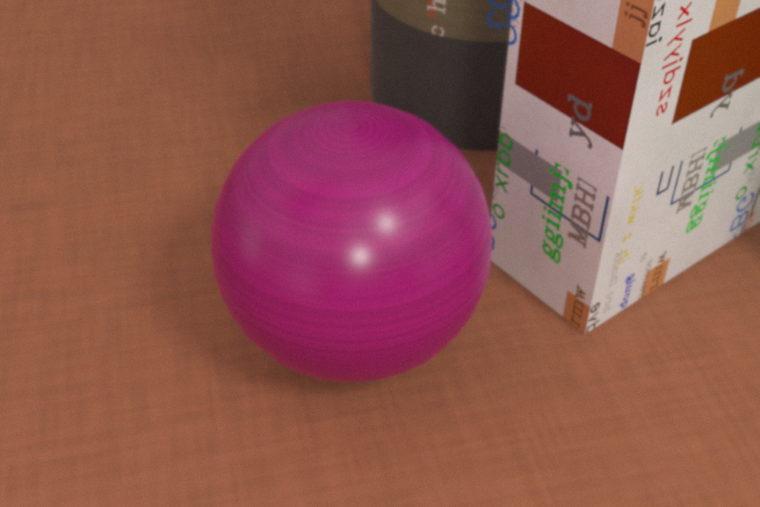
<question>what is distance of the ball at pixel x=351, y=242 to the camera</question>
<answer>It's 20.0 cm away.</answer>
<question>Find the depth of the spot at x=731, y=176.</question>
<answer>I'd estimate 26.0 cm.</answer>
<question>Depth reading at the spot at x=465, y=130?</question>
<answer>Maybe 31.3 cm.</answer>
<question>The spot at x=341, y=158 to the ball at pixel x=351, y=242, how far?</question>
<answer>Best guess: 1.8 cm.</answer>
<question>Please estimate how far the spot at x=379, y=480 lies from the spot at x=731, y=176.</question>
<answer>About 12.5 cm, straight-line.</answer>
